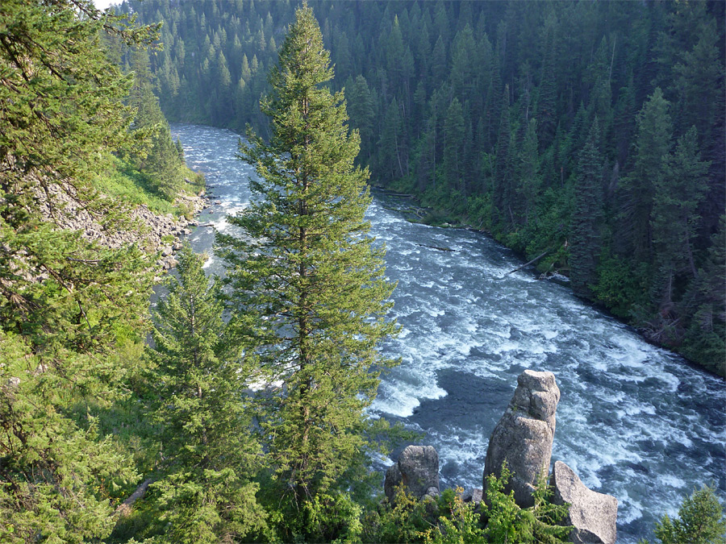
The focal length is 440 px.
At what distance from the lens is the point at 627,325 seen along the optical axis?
32594 millimetres

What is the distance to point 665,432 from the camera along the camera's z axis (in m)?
22.2

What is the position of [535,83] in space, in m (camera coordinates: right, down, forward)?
(27.84, -30.52, 71.88)

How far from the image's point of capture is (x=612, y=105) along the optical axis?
5703cm

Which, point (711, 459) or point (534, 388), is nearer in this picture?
point (534, 388)

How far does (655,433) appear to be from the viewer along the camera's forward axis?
72.8 feet

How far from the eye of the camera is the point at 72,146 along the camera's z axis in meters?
6.59

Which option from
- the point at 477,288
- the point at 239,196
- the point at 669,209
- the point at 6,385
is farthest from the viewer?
the point at 239,196

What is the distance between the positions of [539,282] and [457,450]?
2328 cm

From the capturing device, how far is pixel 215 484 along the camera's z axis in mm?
12062

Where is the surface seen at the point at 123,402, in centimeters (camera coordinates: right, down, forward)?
(-1201, 656, 2233)

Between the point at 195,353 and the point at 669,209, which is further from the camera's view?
the point at 669,209

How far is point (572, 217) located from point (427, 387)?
22601mm

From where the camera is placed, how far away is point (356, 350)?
1427 cm

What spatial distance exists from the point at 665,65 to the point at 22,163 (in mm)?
57804

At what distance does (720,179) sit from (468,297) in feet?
64.7

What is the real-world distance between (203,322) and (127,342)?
52.1 ft

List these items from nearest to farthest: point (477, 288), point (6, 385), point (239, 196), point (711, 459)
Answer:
point (6, 385) → point (711, 459) → point (477, 288) → point (239, 196)

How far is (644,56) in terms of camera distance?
185 ft

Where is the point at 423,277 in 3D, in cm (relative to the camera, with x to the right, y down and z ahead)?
(539, 50, 3931)

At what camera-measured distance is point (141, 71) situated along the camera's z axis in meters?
75.2

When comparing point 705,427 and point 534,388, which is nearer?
point 534,388

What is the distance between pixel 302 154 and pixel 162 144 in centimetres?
4771
